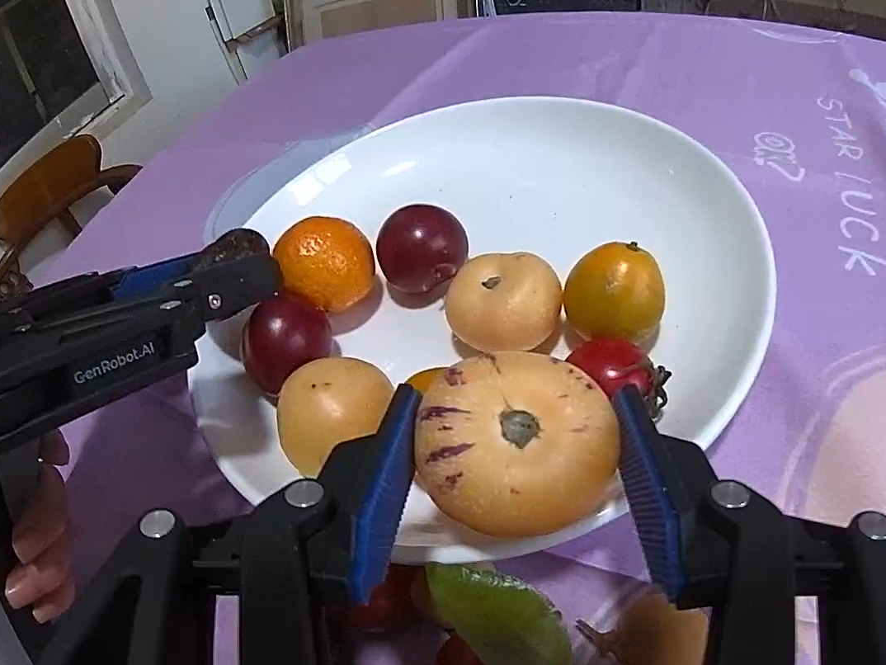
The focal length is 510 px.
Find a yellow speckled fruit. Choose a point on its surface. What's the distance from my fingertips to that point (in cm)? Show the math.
Where the fingertips would meet: pixel (518, 412), depth ≈ 12.9 cm
Yellow speckled fruit: pixel (616, 285), depth ≈ 17.2 cm
Forward = object depth − fingertip depth = 17.2 − 12.9 = 4.3 cm
Right of the fingertips ≈ 3.4 cm
Down from the fingertips ≈ -3.2 cm
Straight-line distance = √(forward² + right² + down²) = √(4.3² + 3.4² + (-3.2)²) = 6.3 cm
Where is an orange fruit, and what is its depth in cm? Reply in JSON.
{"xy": [327, 263], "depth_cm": 20.1}
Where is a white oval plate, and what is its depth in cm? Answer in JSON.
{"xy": [553, 177], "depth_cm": 27.4}
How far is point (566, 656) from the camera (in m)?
0.090
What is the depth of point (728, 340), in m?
0.166
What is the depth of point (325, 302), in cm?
20.4
